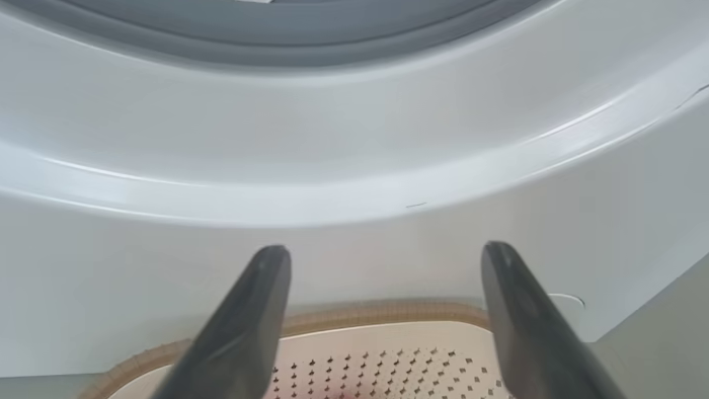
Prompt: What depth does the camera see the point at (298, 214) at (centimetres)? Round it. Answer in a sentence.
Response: The range from the camera to the point at (298, 214) is 25 centimetres.

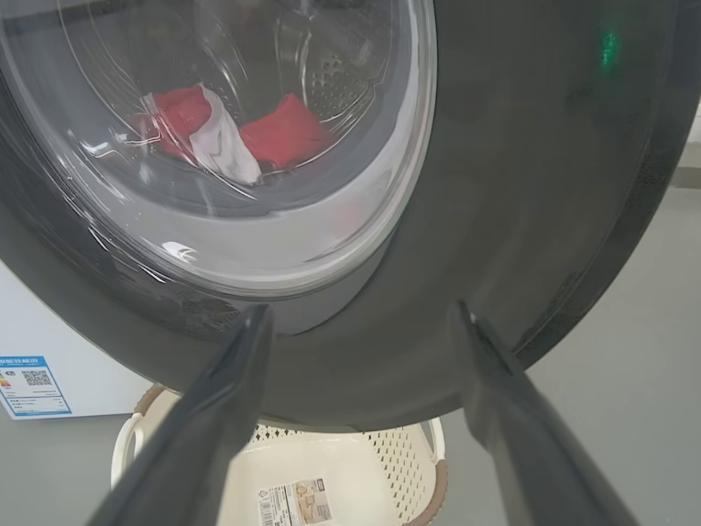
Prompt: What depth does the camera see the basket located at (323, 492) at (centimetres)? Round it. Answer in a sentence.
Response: The range from the camera to the basket located at (323, 492) is 53 centimetres.

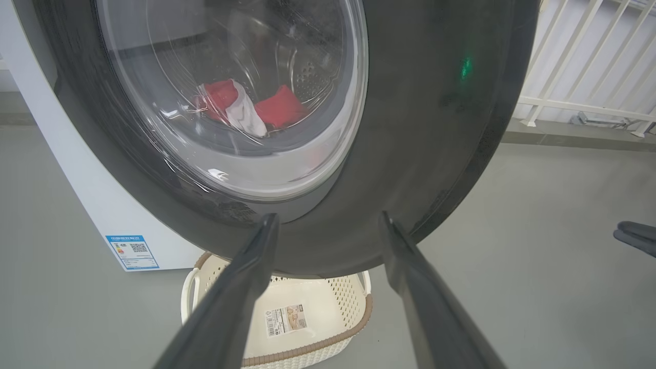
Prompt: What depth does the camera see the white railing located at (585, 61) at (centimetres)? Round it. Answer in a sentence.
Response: The range from the camera to the white railing located at (585, 61) is 118 centimetres.

